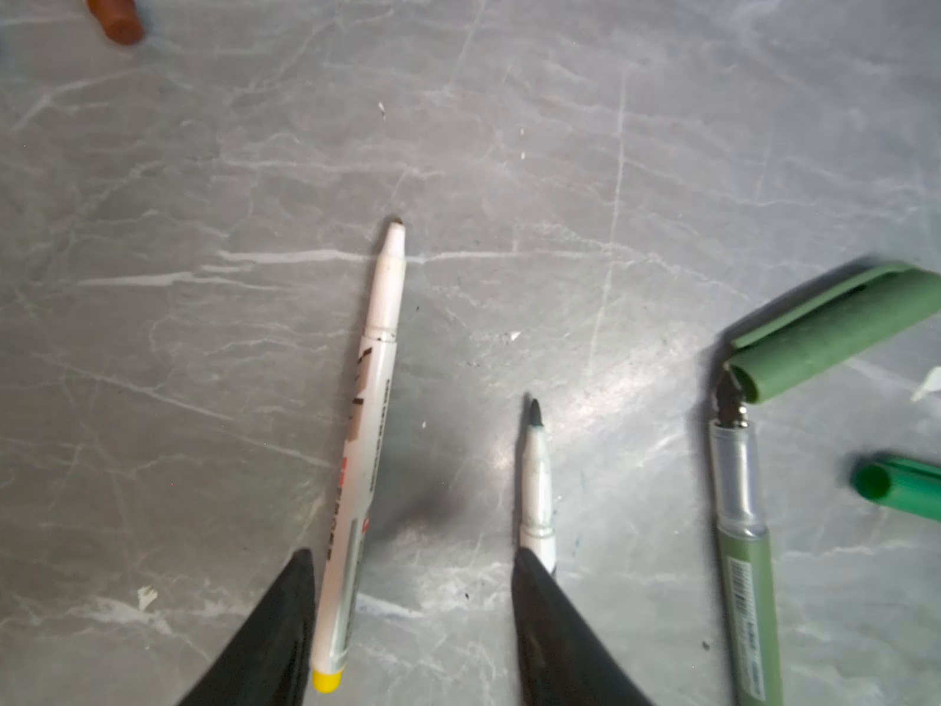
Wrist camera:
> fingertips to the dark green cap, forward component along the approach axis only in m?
around 0.034 metres
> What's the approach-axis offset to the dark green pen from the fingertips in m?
around 0.014 metres
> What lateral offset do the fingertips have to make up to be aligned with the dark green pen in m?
right by 0.094 metres
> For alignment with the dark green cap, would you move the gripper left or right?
right
